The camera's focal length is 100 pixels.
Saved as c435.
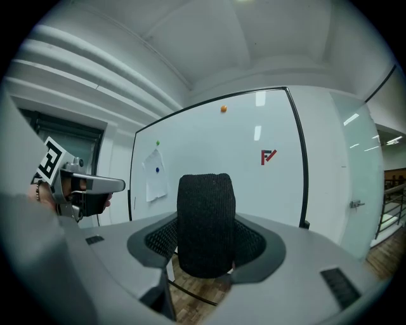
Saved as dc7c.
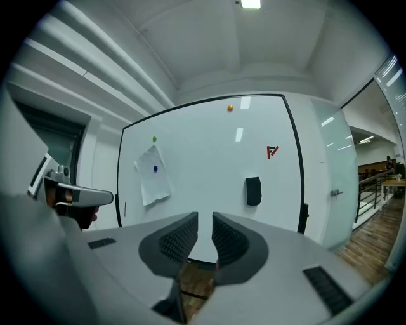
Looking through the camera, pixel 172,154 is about 49.7 cm away.
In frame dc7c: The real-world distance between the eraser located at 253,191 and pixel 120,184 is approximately 90.1 cm.
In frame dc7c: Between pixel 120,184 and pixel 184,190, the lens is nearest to pixel 184,190.
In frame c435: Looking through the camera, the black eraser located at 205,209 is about 8.7 cm away.
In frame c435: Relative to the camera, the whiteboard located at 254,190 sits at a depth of 32.7 cm.
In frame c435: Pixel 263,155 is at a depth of 32.8 cm.
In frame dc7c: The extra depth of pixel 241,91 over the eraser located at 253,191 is 99.7 cm.
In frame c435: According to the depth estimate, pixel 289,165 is 27.8 cm from the camera.
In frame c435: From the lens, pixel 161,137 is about 61.4 cm away.
